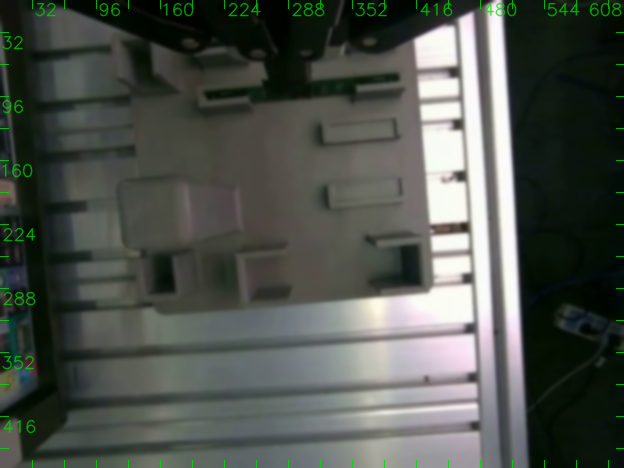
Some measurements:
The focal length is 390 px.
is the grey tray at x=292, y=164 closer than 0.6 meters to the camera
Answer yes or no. Yes
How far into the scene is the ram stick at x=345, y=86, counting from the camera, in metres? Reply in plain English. Its depth is about 0.278 meters.
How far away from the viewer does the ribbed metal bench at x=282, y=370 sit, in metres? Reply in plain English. Approximately 0.306 meters.
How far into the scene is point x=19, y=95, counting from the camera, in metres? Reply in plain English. The camera is 0.283 meters from point x=19, y=95.
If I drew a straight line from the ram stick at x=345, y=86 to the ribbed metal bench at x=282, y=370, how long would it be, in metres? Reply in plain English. Best guess: 0.222 meters.
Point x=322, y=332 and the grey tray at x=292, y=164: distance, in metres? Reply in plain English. My estimate is 0.133 meters.
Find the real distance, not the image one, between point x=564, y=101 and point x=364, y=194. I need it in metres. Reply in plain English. Best guess: 1.123 meters.
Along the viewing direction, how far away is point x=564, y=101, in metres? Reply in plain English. That's 1.104 meters.
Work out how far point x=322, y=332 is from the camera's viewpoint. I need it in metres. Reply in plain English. Close to 0.304 meters.
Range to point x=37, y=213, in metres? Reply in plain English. Approximately 0.285 meters.
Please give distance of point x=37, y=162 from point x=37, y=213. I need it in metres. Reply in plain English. Around 0.038 meters, point to point.
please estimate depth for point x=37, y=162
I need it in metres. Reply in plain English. About 0.288 meters.
